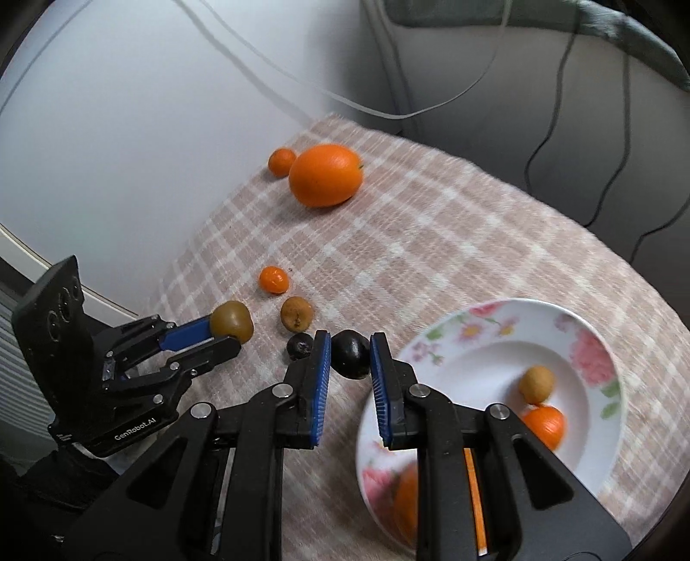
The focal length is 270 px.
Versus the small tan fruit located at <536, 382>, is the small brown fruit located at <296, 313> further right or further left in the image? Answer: left
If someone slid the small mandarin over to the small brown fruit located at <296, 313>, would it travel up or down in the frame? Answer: down
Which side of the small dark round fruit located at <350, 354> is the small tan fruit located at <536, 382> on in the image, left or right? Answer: right
